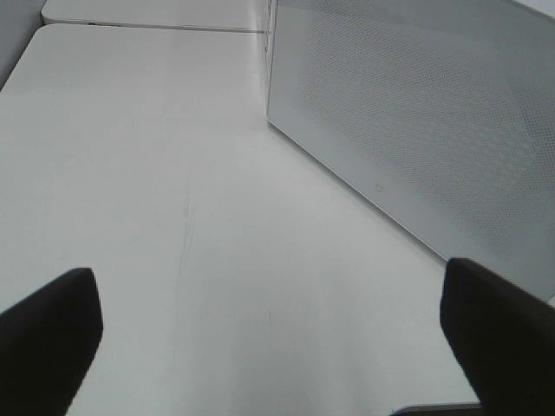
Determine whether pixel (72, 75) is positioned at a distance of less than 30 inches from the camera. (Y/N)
Y
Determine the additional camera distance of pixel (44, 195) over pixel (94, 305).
My estimate is 12.9 inches.
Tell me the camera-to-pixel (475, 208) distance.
Its depth is about 14.1 inches.
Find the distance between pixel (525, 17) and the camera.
Estimated at 10.5 inches.
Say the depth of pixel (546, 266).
Approximately 13.1 inches.
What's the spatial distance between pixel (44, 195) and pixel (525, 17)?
Looks like 17.6 inches.
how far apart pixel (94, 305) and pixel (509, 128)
Best guess: 11.6 inches.
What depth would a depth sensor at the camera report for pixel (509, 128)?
Its depth is about 12.0 inches.
